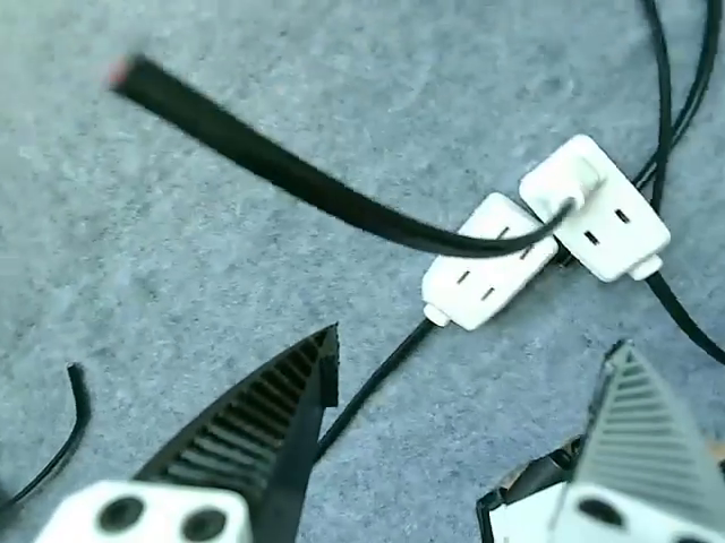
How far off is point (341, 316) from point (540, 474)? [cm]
11.5 cm
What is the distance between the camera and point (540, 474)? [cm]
23.2 cm
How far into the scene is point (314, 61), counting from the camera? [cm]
18.9 cm
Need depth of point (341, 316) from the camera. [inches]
8.8 in
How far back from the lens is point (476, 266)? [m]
0.189 m
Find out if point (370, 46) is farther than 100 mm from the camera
yes
